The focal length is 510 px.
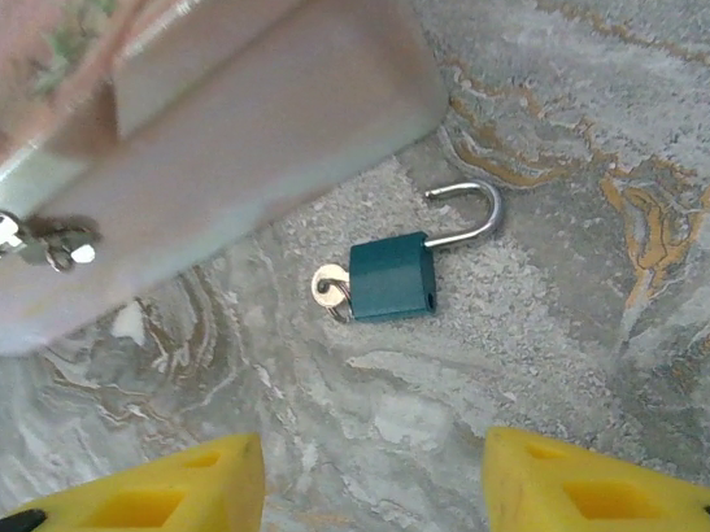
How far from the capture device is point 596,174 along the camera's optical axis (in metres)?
0.137

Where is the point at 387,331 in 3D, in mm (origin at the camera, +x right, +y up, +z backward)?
(10, -20, -159)

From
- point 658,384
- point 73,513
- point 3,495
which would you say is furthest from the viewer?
point 3,495

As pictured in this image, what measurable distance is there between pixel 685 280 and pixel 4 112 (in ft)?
0.569

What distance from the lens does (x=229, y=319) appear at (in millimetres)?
192

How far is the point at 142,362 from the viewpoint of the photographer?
0.210 m

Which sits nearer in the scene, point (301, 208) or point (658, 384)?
point (658, 384)

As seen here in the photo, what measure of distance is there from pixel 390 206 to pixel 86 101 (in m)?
0.091

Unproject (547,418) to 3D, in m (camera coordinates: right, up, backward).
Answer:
(0.051, -0.040, -0.132)

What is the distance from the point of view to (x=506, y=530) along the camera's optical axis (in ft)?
0.262

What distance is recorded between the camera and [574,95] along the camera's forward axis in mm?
144

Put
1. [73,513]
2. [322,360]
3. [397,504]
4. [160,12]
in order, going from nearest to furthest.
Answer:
[73,513], [160,12], [397,504], [322,360]

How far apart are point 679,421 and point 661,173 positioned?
6.2cm

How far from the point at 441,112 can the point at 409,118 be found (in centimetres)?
1.4

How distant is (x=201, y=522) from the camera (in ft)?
0.211

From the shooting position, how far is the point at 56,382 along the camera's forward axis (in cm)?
23.5

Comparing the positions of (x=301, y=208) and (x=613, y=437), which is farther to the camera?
(x=301, y=208)

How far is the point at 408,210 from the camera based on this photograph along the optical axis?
16.3 cm

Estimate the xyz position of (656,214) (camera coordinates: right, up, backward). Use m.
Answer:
(0.078, 0.013, -0.128)

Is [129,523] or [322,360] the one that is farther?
[322,360]

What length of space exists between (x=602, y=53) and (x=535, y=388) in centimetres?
9.7

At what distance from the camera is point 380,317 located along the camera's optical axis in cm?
15.4

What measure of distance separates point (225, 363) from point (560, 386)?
0.383ft
